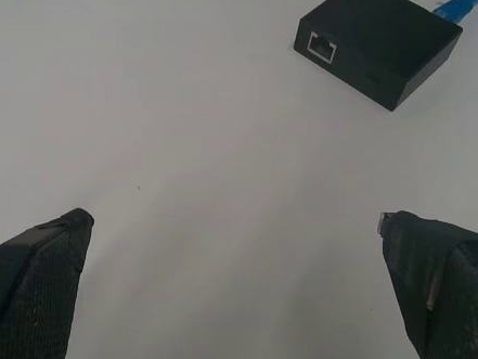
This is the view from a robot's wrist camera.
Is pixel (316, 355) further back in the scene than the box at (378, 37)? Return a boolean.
False
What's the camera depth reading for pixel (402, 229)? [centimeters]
Around 9.2 cm
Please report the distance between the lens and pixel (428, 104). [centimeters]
Around 19.0 cm
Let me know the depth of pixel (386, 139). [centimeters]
Around 18.0 cm
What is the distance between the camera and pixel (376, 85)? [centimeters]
Around 18.9 cm
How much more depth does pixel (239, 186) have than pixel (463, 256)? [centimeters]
Around 9.2 cm
